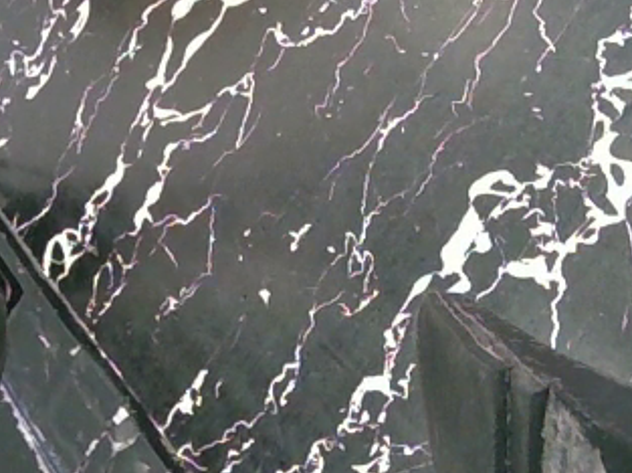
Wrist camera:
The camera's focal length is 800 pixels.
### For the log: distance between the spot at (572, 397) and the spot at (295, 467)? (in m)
Best guess: 0.298 m.

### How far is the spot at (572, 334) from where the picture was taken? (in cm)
I'd say 32.0 cm.

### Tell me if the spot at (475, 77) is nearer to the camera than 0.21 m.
No

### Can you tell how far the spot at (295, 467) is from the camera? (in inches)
I'd estimate 14.8 in.

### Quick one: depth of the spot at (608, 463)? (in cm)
The camera is 7.8 cm from the spot at (608, 463).

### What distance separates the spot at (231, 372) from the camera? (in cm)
Looks like 40.1 cm.

